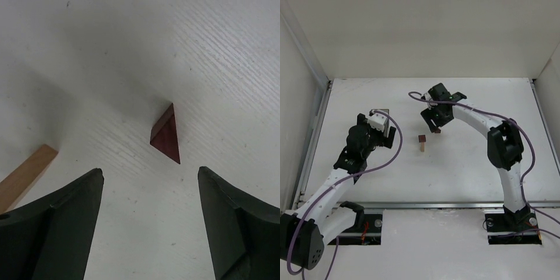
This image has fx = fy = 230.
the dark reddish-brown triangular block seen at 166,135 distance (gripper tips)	0.03 m
